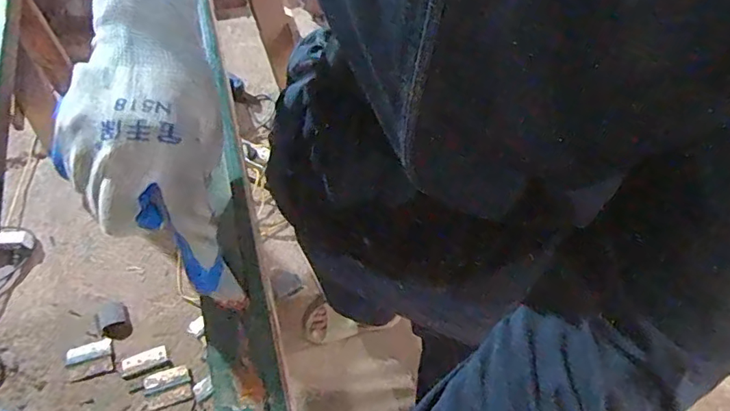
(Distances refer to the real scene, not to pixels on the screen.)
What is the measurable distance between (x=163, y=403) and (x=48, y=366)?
0.311 meters

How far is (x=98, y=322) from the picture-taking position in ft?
4.152

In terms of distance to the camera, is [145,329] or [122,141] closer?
[122,141]

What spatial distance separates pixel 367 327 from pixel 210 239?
0.963 metres

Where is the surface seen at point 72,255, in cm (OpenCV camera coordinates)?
(-82.1, 14.1, 140.0)

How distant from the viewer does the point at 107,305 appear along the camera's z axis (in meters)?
1.290

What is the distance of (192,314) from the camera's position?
50.52 inches

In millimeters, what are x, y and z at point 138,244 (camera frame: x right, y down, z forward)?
(-614, 107, 1354)

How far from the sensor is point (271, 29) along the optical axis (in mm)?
1306

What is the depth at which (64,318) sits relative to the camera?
126.0 cm

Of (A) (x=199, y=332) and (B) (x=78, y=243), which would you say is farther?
(B) (x=78, y=243)

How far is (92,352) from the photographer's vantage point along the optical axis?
4.011ft

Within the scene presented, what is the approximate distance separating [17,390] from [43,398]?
61 millimetres

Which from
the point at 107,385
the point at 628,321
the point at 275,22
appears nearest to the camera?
the point at 628,321

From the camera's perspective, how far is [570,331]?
0.775ft

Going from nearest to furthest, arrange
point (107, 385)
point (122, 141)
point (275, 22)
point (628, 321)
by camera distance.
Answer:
point (628, 321)
point (122, 141)
point (107, 385)
point (275, 22)

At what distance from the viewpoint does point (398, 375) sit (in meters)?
1.217

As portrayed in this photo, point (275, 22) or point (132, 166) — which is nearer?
point (132, 166)

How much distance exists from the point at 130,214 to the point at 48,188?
147.9cm

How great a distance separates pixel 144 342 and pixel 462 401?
1.180m

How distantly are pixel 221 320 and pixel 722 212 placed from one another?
0.835ft

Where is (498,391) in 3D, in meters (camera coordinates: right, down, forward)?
(0.064, 0.089, 0.238)

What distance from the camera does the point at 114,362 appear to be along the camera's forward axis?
121.3 centimetres
